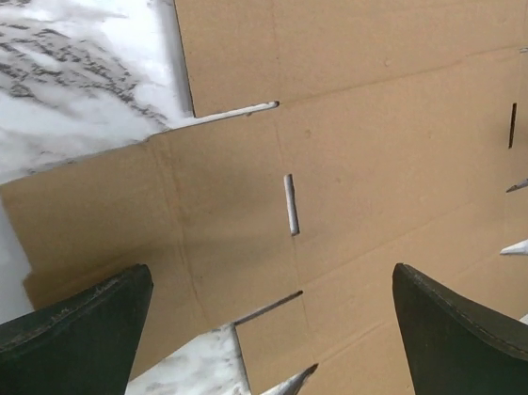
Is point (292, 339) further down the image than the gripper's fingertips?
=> yes
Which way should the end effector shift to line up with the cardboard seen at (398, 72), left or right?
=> right
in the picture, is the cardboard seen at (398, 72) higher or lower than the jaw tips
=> higher
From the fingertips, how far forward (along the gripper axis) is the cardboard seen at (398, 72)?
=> around 10.5 cm
